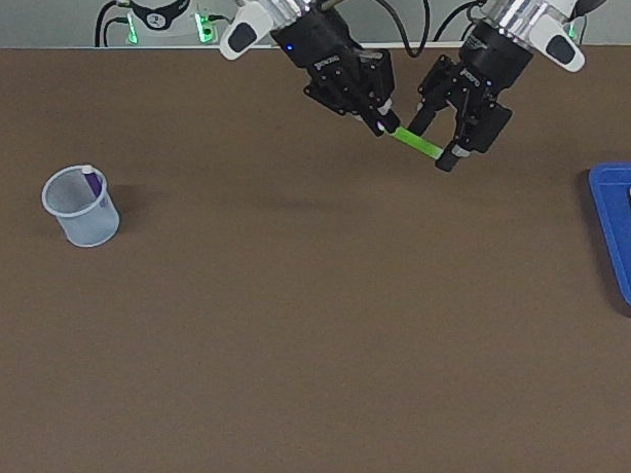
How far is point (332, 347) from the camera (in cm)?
89.6
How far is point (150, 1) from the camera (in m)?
1.258
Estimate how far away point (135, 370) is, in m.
0.870
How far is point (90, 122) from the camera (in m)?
1.120
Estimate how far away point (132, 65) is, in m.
1.206
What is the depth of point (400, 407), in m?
0.848
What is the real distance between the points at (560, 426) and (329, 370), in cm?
31.7
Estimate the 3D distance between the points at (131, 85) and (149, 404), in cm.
59.1
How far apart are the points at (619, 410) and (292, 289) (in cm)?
48.2
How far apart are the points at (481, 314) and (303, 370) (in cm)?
27.0
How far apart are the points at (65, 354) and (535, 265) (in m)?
0.697
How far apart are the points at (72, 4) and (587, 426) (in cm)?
180.5
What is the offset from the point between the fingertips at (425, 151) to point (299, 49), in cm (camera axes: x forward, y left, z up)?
-10.7, 14.6, 10.6
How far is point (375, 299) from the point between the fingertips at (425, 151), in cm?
27.3
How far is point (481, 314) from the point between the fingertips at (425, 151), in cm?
29.3
